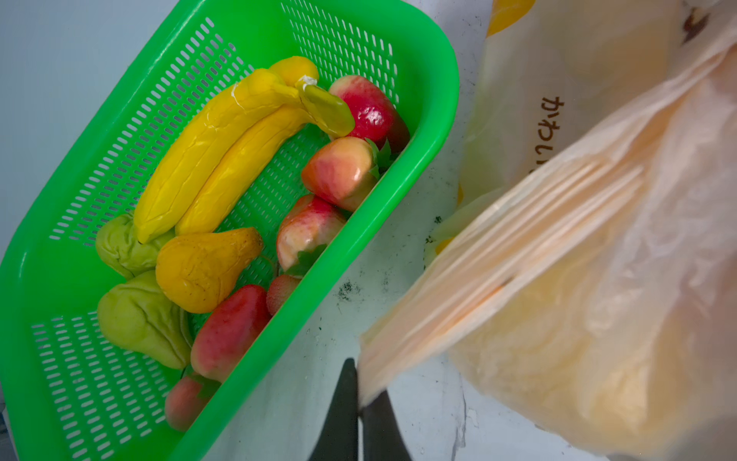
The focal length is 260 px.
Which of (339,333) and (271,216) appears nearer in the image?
(339,333)

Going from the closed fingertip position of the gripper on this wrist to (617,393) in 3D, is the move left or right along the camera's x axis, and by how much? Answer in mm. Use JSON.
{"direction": "right", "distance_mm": 65}

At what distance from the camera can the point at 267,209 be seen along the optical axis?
269 mm

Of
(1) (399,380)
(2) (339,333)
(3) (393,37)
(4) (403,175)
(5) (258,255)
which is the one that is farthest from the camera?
(5) (258,255)

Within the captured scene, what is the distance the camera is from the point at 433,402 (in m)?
0.20

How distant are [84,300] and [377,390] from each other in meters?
0.34

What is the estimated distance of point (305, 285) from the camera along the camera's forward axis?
0.14 metres

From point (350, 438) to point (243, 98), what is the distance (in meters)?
0.24

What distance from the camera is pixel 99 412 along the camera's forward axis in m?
0.21

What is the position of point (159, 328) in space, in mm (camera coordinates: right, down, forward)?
(-182, 86, 233)

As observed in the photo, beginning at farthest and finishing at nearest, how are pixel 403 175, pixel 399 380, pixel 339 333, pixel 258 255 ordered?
pixel 258 255 > pixel 339 333 > pixel 399 380 > pixel 403 175

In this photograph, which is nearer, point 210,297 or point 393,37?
point 393,37

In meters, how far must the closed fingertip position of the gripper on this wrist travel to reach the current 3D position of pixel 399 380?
0.13

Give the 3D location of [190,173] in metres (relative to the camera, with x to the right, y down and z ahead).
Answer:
(-0.154, -0.045, 0.232)

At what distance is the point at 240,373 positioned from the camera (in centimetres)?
14.5

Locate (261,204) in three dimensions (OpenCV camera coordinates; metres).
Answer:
(-0.105, -0.022, 0.272)

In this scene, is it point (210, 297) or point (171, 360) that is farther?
point (171, 360)

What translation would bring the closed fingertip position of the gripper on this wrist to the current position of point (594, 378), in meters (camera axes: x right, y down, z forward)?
(0.061, -0.014, -0.027)

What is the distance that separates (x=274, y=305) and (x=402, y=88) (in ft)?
0.60

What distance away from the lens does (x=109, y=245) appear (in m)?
0.24

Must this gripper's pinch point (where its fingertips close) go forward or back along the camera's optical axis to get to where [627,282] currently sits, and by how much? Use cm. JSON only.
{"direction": "back", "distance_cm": 3.1}

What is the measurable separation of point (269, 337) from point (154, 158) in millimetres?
236

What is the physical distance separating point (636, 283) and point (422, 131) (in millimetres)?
106

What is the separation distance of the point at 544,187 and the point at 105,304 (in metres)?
0.32

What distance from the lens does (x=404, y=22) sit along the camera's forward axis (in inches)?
6.17

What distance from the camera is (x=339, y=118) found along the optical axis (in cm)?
17.9

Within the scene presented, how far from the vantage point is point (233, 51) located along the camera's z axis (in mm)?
260
